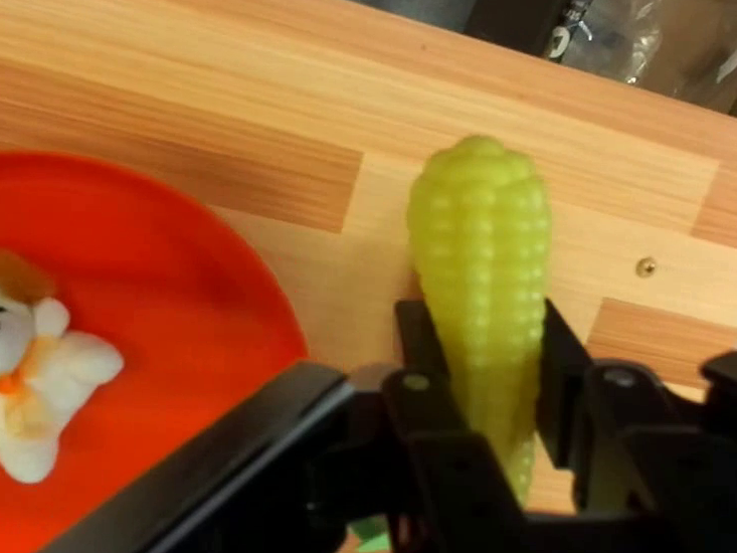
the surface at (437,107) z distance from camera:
10.4 inches.
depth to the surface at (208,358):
10.2 inches.
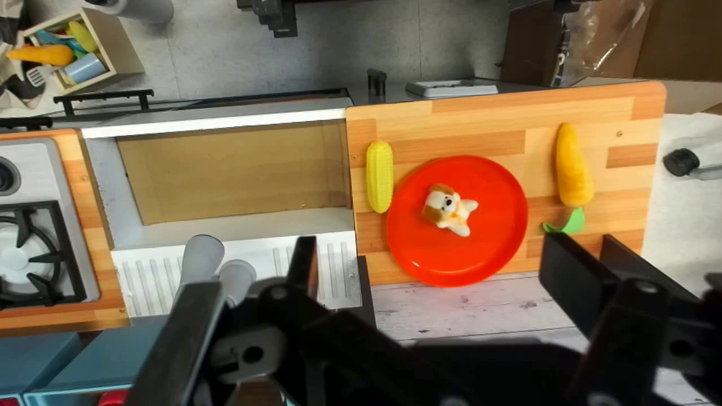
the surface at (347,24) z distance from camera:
40.0 inches.
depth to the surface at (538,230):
20.9 inches.
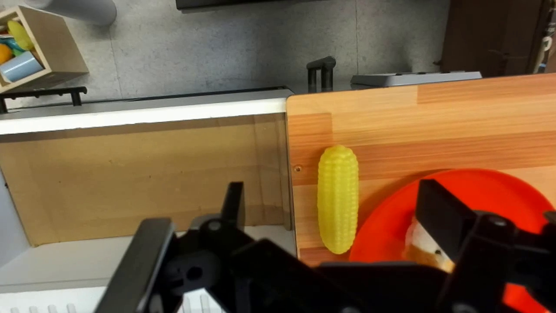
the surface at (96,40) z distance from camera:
32.3 inches.
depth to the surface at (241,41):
32.0 inches.
